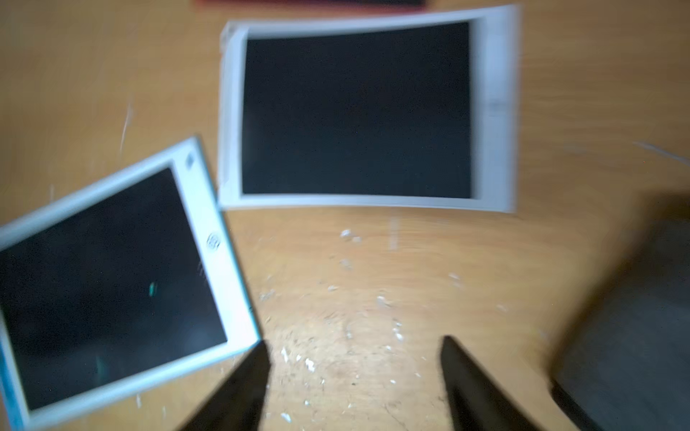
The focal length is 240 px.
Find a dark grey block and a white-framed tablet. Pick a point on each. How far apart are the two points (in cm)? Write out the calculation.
Dark grey block: at (628, 329), depth: about 16.1 cm
White-framed tablet: at (354, 112), depth: about 21.3 cm
Difference in the image plane: about 23.8 cm
Depth difference = 21.3 - 16.1 = 5.2 cm
Straight-line distance = sqrt(difference in the image plane^2 + depth difference^2) = sqrt(23.8^2 + 5.2^2) = 24.4 cm
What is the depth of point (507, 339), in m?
0.20
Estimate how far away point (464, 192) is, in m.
0.20
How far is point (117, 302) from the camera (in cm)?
23.7
